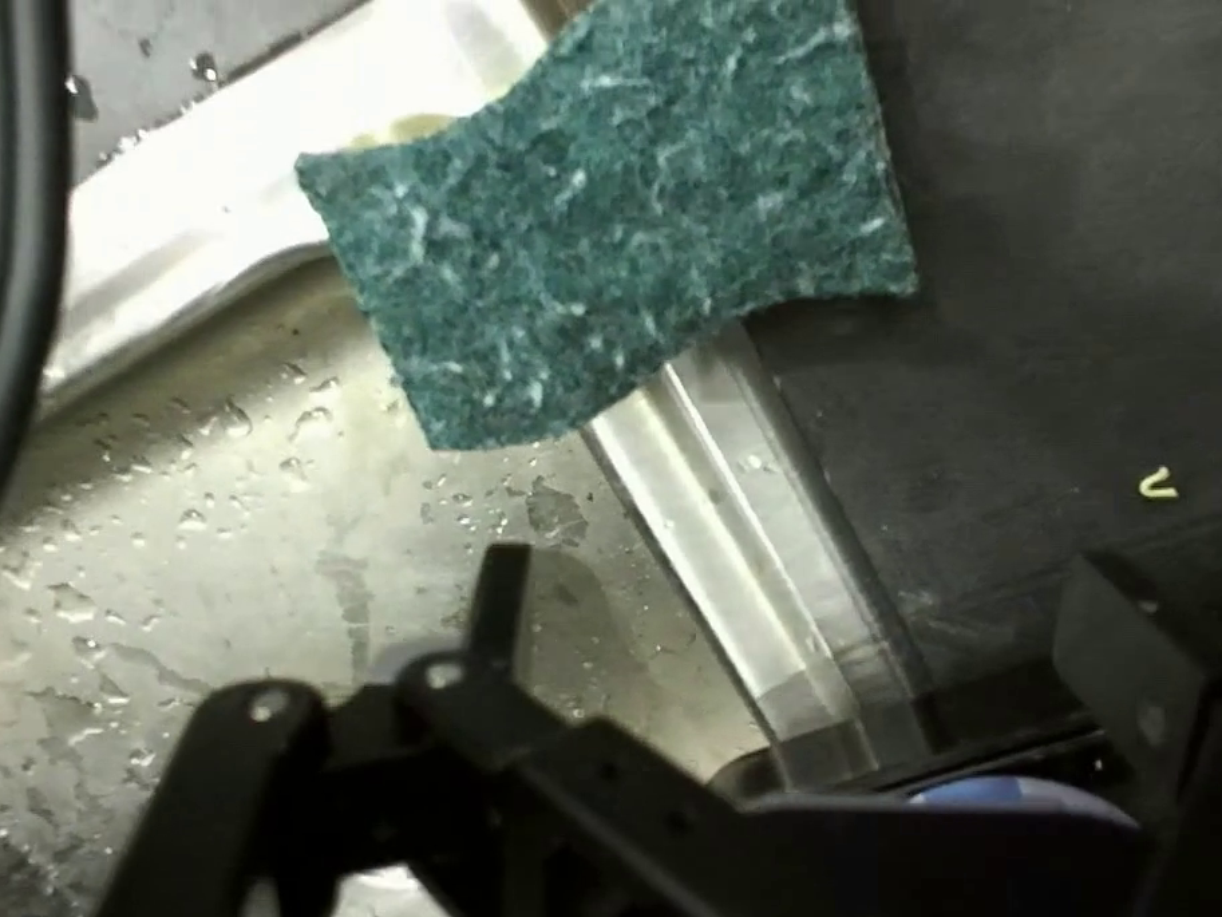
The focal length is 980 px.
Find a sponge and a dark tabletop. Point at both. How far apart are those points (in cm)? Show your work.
Sponge: at (621, 216), depth ≈ 18.9 cm
Dark tabletop: at (1103, 268), depth ≈ 21.9 cm
Offset in the image plane ≈ 10.8 cm
Depth offset = 21.9 - 18.9 = 3.0 cm
Distance = sqrt(offset in the image plane^2 + depth offset^2) = sqrt(10.8^2 + 3.0^2) = 11.2 cm
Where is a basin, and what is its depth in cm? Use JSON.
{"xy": [275, 536], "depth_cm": 43.1}
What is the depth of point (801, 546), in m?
0.26
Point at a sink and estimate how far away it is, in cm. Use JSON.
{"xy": [748, 536], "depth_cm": 25.5}
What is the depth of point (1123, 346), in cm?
22.7
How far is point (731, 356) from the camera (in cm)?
23.5
